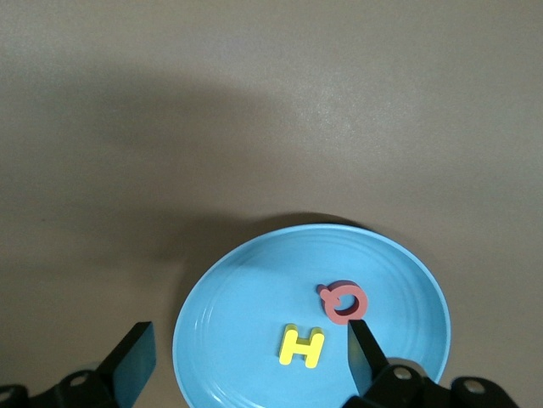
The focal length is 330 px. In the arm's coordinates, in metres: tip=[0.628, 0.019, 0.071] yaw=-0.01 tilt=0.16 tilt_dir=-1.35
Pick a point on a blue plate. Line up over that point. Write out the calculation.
Blue plate: pixel (259, 289)
Going straight down, the gripper lands at: (253, 265)
Error right in the picture ≈ 0.004 m
Error up in the picture ≈ -0.021 m
Picture right, in the arm's axes = (cos(yaw), sin(yaw)) = (cos(-0.01), sin(-0.01)) = (1.000, -0.010)
Picture up, in the arm's axes = (-sin(yaw), cos(yaw)) = (0.010, 1.000)
Move = error right * picture right + error up * picture up = 0.004 * (1.000, -0.010) + (-0.021) * (0.010, 1.000) = (0.004, -0.021) m
New position = tip + move = (0.628, 0.019) + (0.004, -0.021) = (0.632, -0.002) m
Length of the move = sqrt(0.004^2 + (-0.021)^2) = 0.021 m
Already lined up (within 0.02 m)? 0.021 >= 0.02, so no
